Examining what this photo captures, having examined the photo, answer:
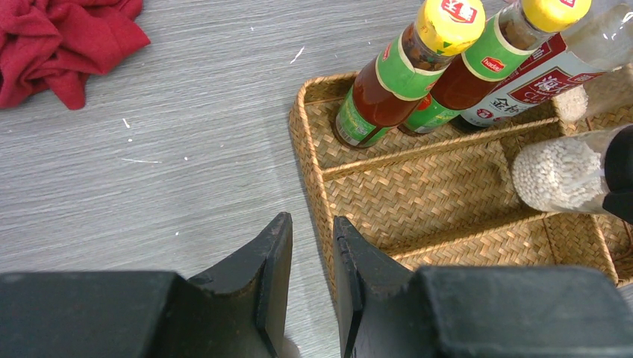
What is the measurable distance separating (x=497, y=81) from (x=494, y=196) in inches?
6.65

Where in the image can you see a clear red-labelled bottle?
(552,74)

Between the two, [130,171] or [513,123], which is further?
[513,123]

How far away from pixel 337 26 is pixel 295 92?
0.093 metres

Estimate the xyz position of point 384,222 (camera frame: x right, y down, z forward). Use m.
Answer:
(0.070, 0.043, 0.333)

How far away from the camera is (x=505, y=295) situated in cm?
3.3

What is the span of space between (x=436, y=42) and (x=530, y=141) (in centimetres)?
25.8

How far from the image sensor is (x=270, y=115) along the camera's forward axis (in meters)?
0.333

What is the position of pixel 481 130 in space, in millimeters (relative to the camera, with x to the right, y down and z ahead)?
(186, -57, 361)

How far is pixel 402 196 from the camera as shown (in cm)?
34.0

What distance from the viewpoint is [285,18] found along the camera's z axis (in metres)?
0.351

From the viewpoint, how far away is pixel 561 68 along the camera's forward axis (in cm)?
22.2

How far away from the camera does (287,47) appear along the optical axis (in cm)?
34.6

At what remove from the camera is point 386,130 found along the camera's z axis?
26.8 centimetres

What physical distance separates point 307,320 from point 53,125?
0.305m

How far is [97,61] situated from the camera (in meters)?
0.285

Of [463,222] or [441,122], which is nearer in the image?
[441,122]
